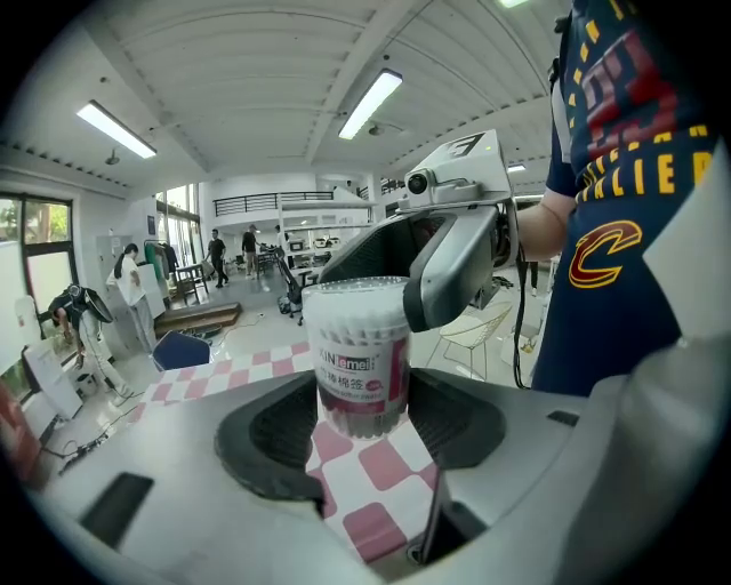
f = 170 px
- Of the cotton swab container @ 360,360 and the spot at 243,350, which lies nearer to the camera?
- The cotton swab container @ 360,360 is closer.
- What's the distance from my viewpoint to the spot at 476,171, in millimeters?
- 100 mm from the camera.
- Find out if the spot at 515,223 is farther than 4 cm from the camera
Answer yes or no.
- yes
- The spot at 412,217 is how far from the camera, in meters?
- Around 0.133 m.
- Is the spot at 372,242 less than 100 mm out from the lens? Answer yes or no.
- no
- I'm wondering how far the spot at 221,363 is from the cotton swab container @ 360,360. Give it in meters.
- Approximately 0.661 m.
